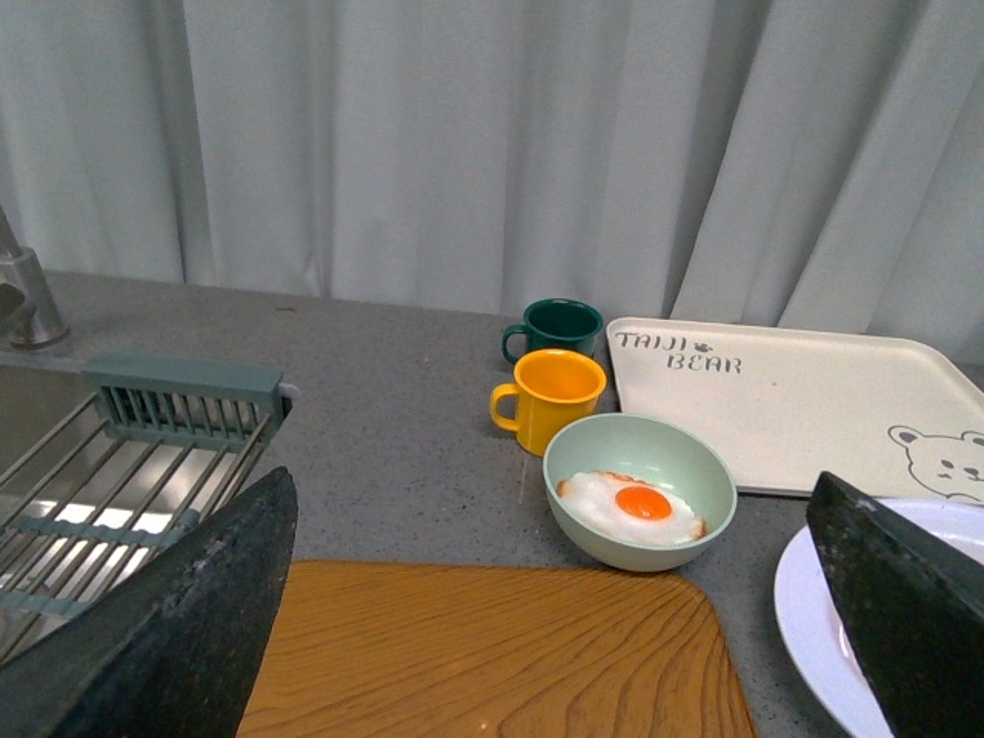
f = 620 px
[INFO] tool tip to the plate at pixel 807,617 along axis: 167mm.
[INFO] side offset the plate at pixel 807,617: Right by 182mm.
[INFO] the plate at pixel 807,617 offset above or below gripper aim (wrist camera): Down by 243mm.
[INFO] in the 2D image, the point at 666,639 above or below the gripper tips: Below.
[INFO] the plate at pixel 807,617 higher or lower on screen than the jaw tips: Lower.
